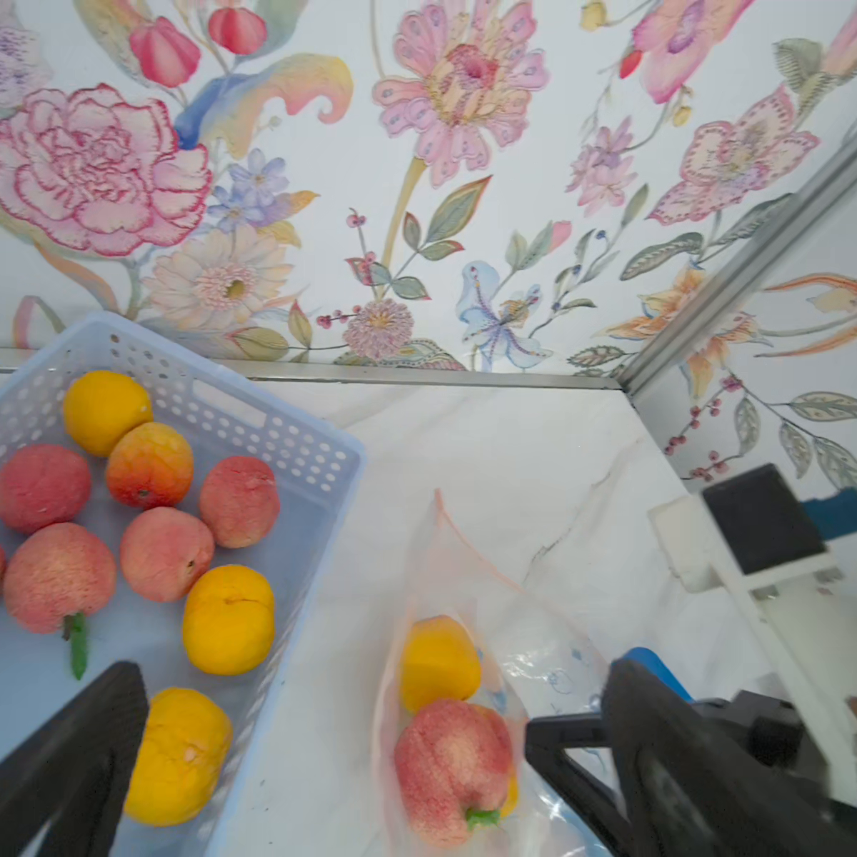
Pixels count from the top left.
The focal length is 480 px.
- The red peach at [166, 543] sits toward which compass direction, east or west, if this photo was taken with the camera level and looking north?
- West
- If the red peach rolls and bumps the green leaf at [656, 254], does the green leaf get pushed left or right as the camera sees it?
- Right
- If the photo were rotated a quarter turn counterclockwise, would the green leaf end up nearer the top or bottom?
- Top
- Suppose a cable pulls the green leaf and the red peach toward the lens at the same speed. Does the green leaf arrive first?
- No
